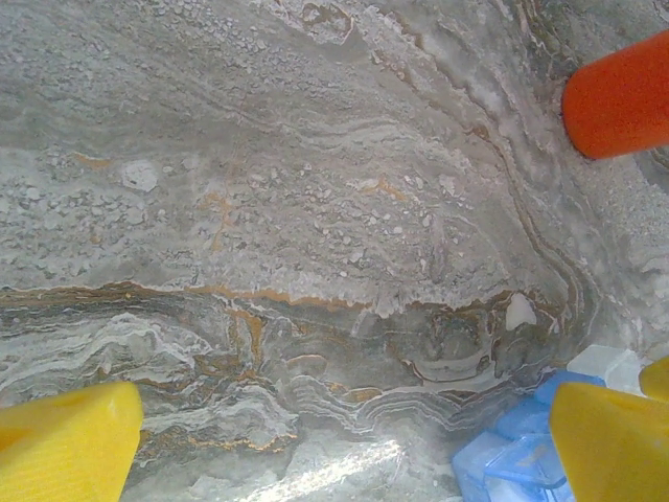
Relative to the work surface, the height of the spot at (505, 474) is 0.022 m.
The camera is 0.146 m above the work surface.
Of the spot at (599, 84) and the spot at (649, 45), the spot at (649, 45) is higher.
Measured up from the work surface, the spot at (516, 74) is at 0.000 m.
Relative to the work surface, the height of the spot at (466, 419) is 0.000 m.
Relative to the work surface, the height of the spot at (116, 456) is 0.053 m.
